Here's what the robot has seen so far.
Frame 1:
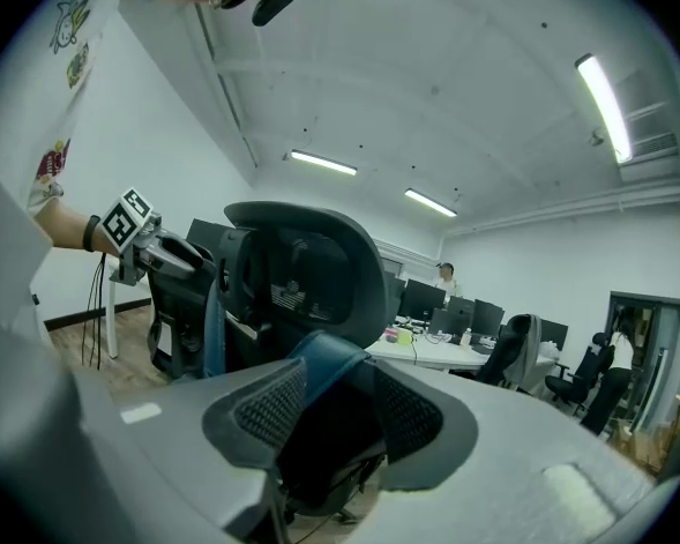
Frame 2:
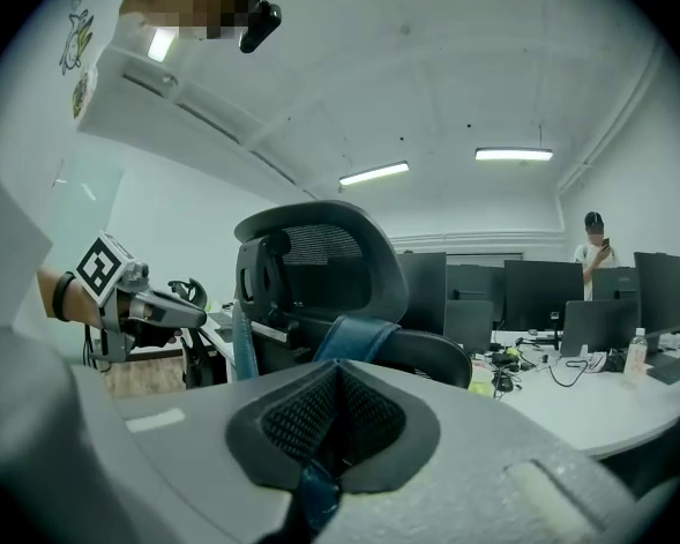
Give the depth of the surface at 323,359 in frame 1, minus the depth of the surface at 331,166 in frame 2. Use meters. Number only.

-2.89

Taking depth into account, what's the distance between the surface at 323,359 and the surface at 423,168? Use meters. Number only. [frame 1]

3.52

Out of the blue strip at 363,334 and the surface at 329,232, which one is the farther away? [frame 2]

surface at 329,232

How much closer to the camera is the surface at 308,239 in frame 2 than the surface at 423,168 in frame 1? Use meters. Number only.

2.45

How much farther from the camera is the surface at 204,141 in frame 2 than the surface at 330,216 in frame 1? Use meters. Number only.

1.65

